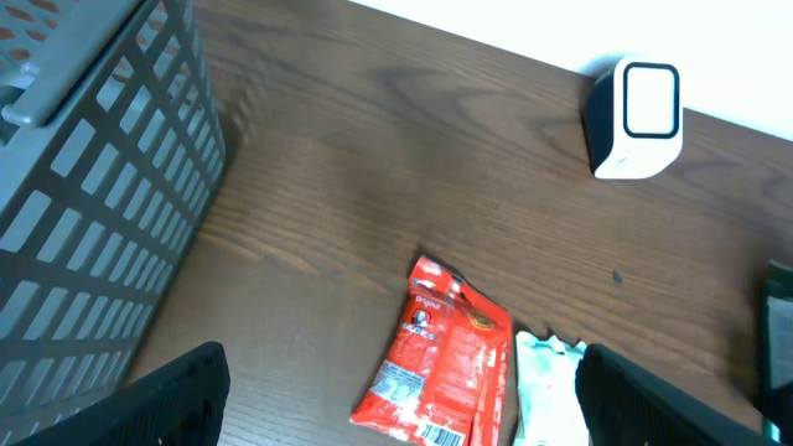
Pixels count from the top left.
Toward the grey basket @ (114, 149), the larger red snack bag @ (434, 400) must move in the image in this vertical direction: up.
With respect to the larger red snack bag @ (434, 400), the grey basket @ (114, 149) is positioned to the left in the frame.
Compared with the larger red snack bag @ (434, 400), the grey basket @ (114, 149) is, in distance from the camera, closer.
